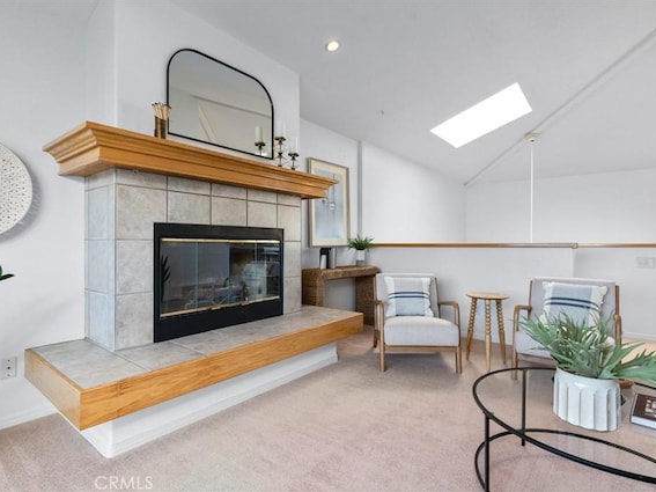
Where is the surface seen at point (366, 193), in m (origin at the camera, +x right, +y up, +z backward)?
(0.54, 0.74, -5.09)

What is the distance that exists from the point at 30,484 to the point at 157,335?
2.93 feet

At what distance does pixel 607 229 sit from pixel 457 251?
163 inches

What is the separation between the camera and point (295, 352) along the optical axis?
8.61ft

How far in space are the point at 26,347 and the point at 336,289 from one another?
3107 millimetres

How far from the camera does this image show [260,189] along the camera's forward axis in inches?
117

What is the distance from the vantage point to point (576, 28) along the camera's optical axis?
293 cm

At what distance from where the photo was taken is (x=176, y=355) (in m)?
2.09

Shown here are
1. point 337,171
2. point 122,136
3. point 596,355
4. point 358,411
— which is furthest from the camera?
point 337,171

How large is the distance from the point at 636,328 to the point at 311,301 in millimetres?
3706

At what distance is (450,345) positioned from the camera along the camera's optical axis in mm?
2967

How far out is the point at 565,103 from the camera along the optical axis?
4.30 metres

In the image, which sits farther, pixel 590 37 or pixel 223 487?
pixel 590 37

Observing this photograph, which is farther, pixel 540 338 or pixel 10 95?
pixel 10 95

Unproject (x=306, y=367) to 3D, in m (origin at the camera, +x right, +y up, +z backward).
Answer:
(-0.18, -1.02, -3.01)

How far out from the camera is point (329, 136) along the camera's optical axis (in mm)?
4559

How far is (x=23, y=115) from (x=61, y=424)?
190 cm

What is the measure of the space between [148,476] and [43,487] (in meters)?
0.44

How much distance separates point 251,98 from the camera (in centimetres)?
302

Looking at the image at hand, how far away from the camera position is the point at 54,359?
199cm

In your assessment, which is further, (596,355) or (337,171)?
(337,171)

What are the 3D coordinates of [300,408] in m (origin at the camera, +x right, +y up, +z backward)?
(-0.18, -1.08, -2.38)

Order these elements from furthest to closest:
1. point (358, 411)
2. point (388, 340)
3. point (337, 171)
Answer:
point (337, 171) → point (388, 340) → point (358, 411)
